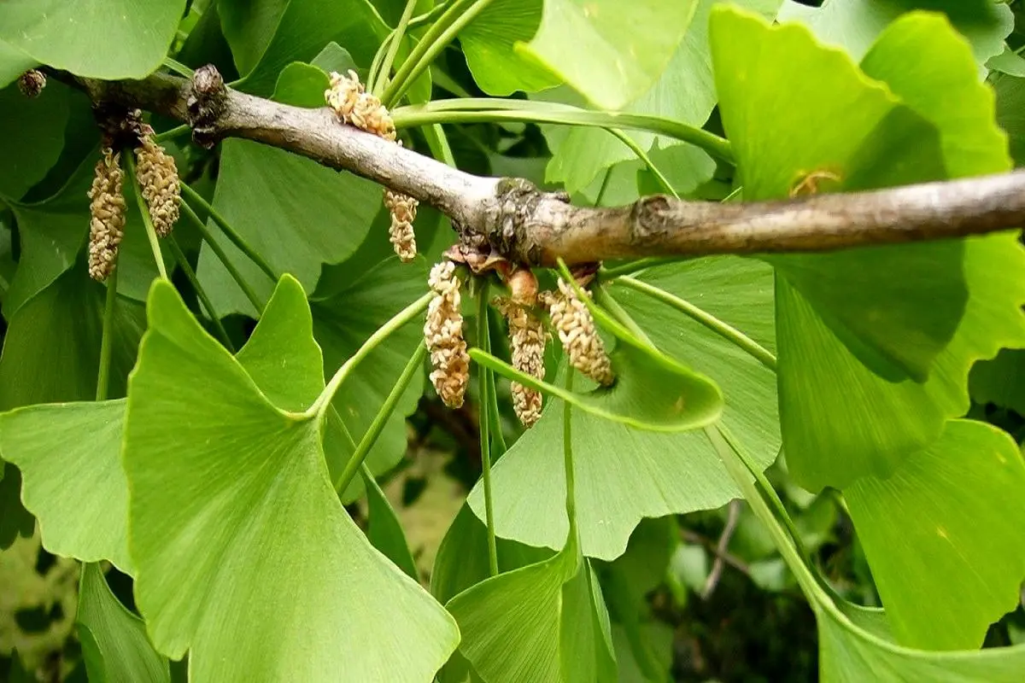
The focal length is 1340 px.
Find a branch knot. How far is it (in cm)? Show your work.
Pixel: (206, 104)
Edge pixels: (203, 145), (208, 65)
Span in the image = sqrt((208 - 203)^2 + (145 - 65)^2) = 80 px
True span: about 1.3 cm
Distance = focal length * true span / span in the image = 1340 * 1.3 / 80 = 21.8 cm
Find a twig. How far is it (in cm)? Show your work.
Pixel: (722, 549)
Edge pixels: (705, 599), (738, 499)
Span in the image = sqrt((738 - 705)^2 + (599 - 499)^2) = 105 px
True span: about 3.9 cm
Distance = focal length * true span / span in the image = 1340 * 3.9 / 105 = 49.8 cm
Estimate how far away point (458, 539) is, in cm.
23.9
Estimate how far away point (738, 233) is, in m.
0.16
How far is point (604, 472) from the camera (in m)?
0.23
